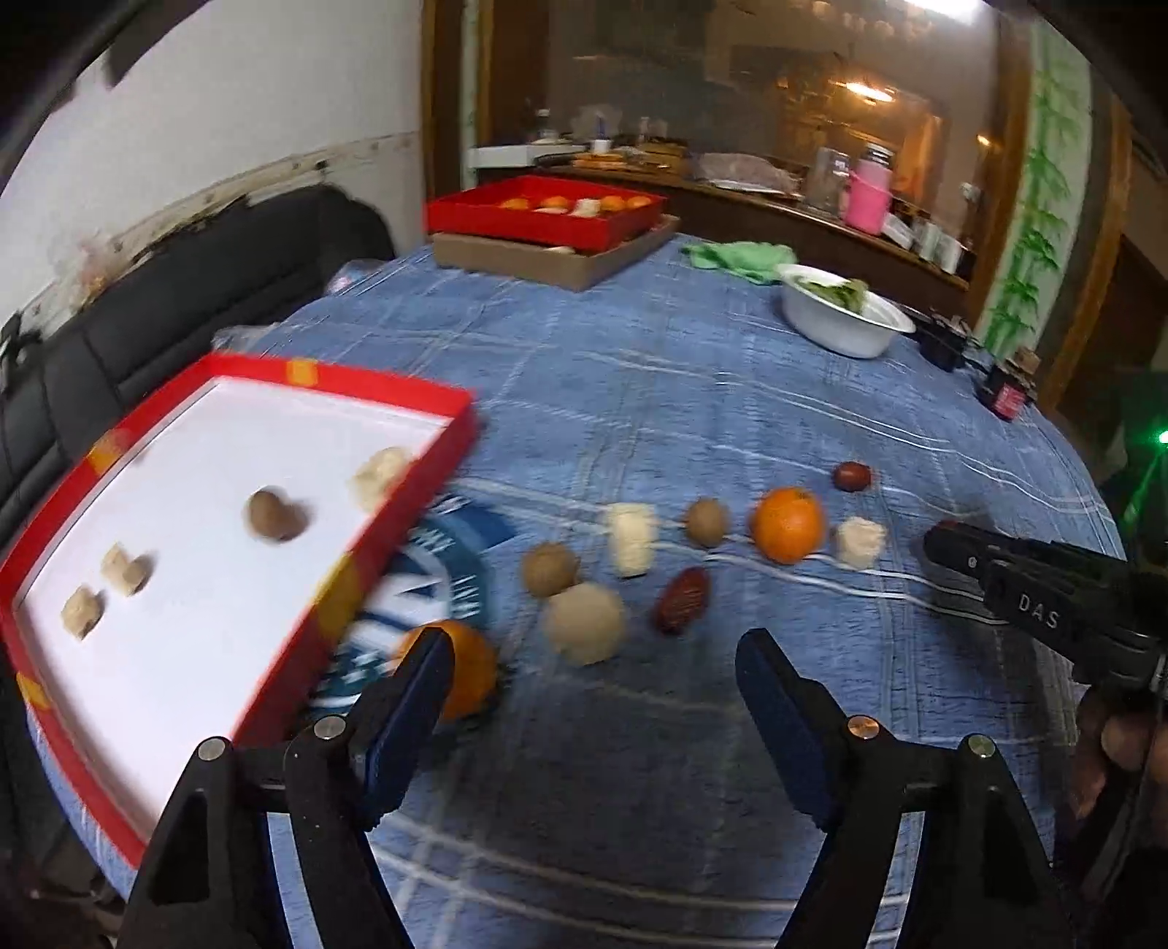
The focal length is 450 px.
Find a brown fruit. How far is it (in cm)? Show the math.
Location: (683, 601)
Opposite edges: (667, 584), (698, 615)
Span in pixels = sqrt((698 - 667)^2 + (615 - 584)^2) = 44 px
Physical span: about 1.7 cm
Depth = focal length * physical span / span in pixels = 450 * 1.7 / 44 = 17.4 cm
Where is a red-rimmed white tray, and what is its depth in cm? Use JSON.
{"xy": [237, 620], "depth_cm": 14.3}
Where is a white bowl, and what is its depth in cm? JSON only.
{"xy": [841, 331], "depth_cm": 33.5}
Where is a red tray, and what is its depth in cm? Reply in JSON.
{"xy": [468, 212], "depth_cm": 40.7}
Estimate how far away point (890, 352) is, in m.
0.391
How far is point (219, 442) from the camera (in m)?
0.217
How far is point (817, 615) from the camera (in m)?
0.176
